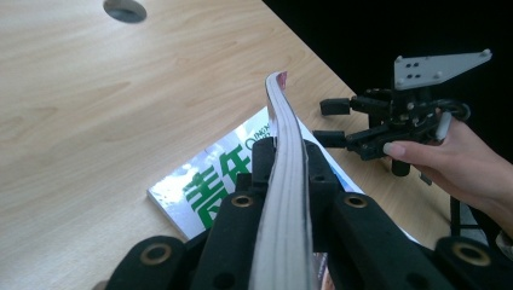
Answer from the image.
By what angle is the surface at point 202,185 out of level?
around 2 deg

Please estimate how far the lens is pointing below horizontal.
around 51 deg

